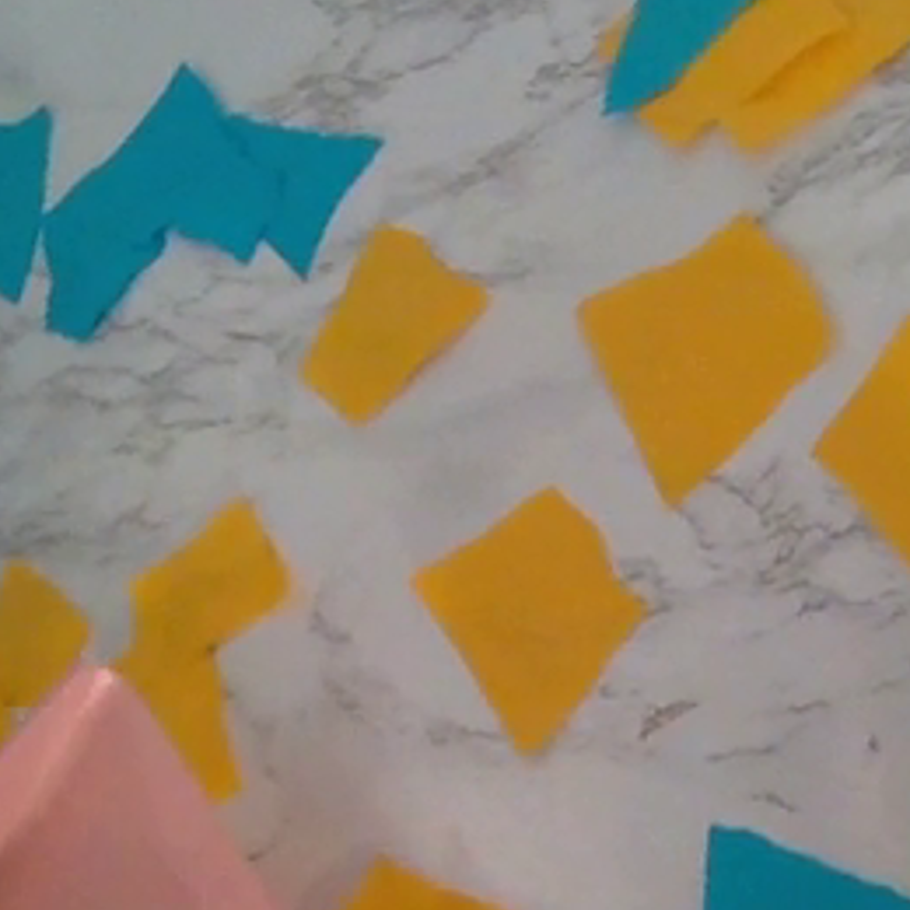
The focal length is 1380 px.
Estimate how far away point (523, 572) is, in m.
0.341
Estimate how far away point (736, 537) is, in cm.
31.8
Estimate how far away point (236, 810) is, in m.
0.358
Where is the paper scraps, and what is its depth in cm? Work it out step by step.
Location: (705, 337)
Edge pixels: (620, 407), (820, 300)
Size in pixels = √((820 − 620)² + (407 − 300)²) = 227 px
Real size ≈ 5.5 cm
Distance from the camera = focal length × real size ÷ size in pixels = 1380 × 5.5 ÷ 227 = 33.4 cm
